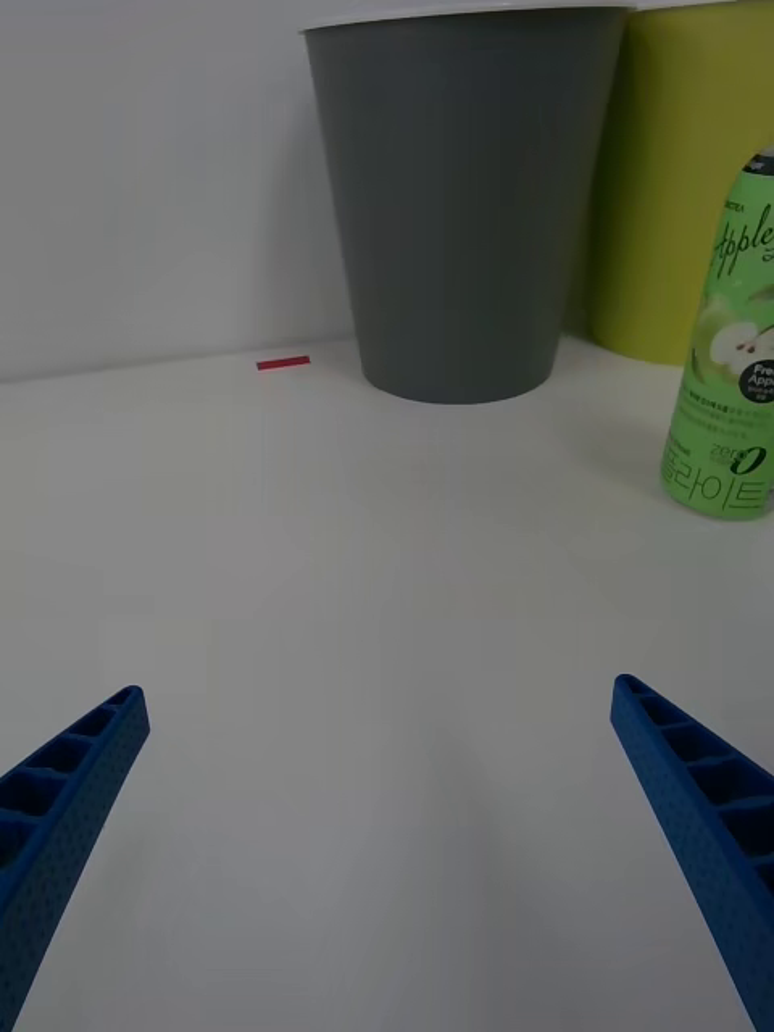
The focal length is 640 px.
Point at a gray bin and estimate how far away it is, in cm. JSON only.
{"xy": [463, 194], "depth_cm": 37.6}
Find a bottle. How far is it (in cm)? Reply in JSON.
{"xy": [729, 379], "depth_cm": 29.4}
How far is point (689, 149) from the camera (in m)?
0.415
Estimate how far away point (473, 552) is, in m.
0.323
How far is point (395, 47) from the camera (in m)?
0.332
